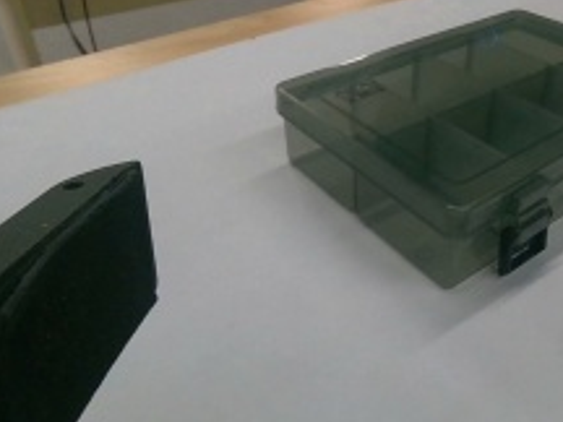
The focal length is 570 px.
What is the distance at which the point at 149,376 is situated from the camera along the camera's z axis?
8.60 inches

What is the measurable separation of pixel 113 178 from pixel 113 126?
294 mm

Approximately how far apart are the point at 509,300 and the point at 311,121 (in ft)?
0.40

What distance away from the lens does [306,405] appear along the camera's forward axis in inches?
7.96

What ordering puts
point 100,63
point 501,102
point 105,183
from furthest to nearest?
point 100,63
point 501,102
point 105,183

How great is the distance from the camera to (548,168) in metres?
0.22

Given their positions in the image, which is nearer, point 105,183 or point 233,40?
point 105,183

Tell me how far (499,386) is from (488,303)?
0.04m

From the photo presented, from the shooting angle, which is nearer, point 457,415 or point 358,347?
point 457,415

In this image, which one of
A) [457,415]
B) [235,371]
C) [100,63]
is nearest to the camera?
[457,415]

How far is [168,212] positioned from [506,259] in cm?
16.4

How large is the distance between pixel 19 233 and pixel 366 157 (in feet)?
0.61

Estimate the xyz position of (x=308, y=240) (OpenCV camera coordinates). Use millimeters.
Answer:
(13, 14, 268)

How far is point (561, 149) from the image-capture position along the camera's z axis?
0.755 ft

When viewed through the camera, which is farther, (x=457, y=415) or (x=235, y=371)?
(x=235, y=371)

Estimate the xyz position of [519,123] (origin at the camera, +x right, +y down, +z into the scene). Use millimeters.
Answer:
(123, -45, 276)

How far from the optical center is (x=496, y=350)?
0.21 m

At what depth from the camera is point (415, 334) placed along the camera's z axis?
0.719ft

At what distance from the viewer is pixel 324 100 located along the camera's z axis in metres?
0.30

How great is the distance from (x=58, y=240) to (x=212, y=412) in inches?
5.79

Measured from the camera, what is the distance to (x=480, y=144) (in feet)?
0.80

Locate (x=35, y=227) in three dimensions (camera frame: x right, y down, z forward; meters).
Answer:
(-0.029, 0.002, 0.074)

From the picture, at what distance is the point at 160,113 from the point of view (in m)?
0.37
